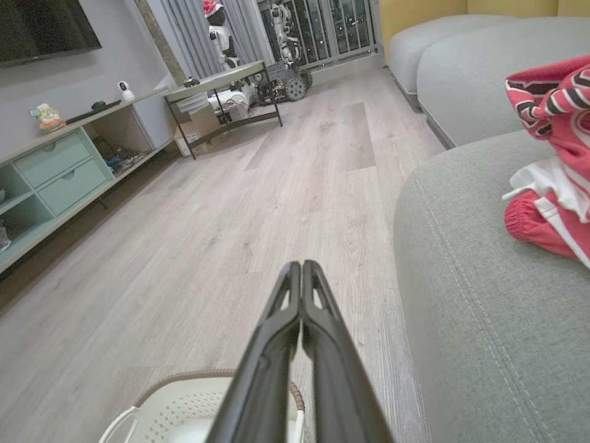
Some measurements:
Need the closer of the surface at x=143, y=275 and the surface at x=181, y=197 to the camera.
the surface at x=143, y=275
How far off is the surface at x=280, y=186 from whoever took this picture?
1.45 m
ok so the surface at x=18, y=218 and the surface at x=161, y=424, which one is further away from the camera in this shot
the surface at x=18, y=218
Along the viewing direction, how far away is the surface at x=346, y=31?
3.50 m
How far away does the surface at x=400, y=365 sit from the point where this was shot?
0.58 m
